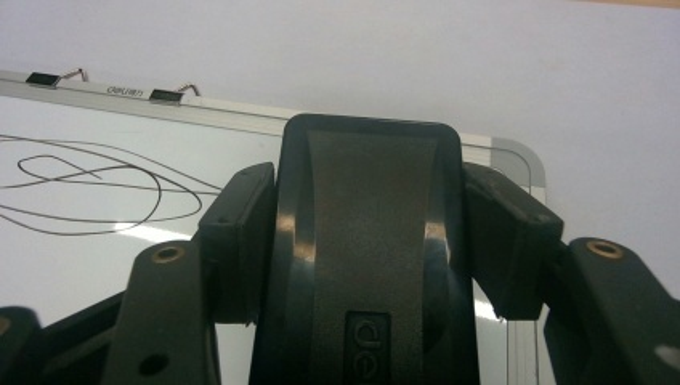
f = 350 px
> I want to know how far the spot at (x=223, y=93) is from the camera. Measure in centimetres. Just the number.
21.1
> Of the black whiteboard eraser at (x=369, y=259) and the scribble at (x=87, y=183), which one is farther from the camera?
scribble
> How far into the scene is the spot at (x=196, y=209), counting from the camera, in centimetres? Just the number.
16.9
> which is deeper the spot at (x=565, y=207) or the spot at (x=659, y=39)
spot at (x=659, y=39)
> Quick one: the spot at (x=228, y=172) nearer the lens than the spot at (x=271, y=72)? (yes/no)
Yes.
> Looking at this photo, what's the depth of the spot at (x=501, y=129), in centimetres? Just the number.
19.4
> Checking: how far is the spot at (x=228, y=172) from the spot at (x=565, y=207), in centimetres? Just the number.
16.9
